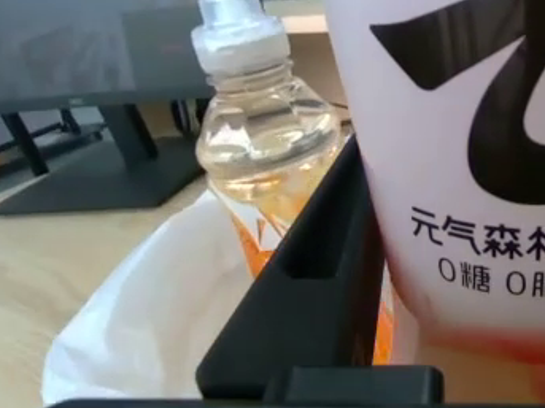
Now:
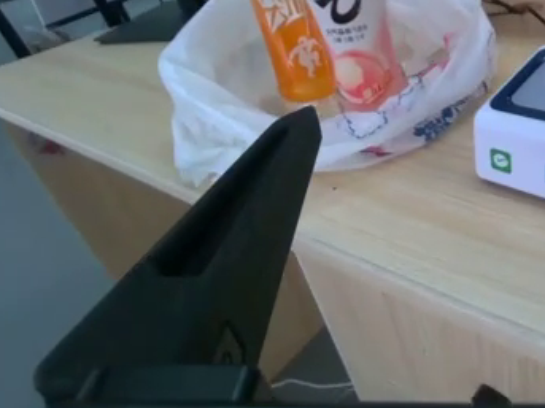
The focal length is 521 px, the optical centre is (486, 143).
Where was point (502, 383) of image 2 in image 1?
out of view
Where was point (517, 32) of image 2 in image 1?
out of view
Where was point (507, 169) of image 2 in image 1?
out of view
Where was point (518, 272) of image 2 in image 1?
out of view
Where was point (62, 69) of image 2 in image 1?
out of view
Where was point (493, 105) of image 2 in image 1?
out of view
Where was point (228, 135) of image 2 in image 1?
out of view
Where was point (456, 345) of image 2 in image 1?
out of view
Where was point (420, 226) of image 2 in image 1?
out of view
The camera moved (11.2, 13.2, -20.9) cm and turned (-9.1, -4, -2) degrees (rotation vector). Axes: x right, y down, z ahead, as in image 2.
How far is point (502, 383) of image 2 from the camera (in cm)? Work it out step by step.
Match in image 1: out of view, so can't triangulate
Estimated depth ≈ 34.3 cm
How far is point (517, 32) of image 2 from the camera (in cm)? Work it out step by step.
Match in image 1: out of view, so can't triangulate
Estimated depth ≈ 66.3 cm
